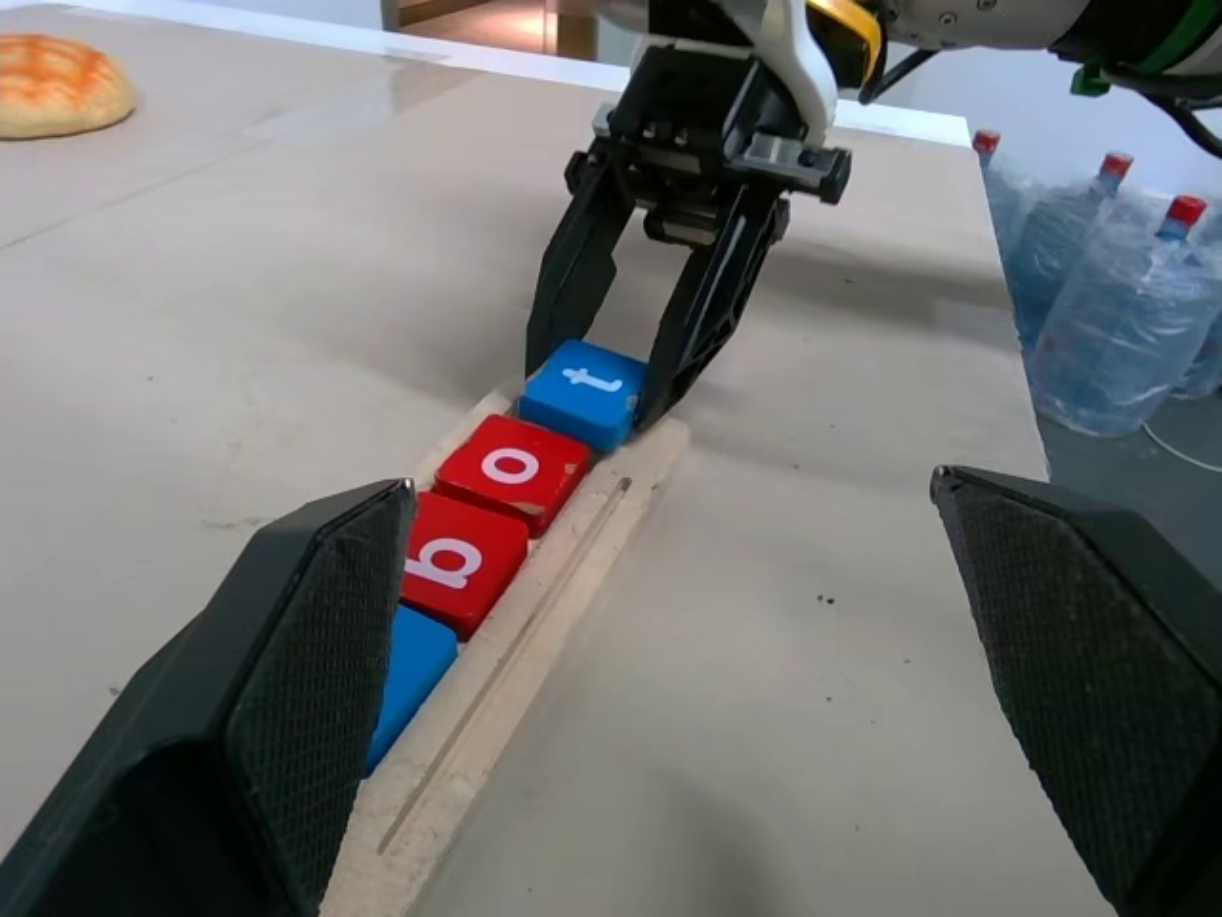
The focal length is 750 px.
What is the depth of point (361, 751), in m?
0.082
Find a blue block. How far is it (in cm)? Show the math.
Pixel: (583, 392)
Edges: (538, 372), (632, 411)
Span in pixels = √((632 - 538)² + (411 - 372)²) = 102 px
Real span ≈ 3.0 cm
Distance from the camera = focal length · real span / span in pixels = 750 · 3.0 / 102 = 22.1 cm
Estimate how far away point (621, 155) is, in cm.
22.2
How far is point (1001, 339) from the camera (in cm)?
30.5
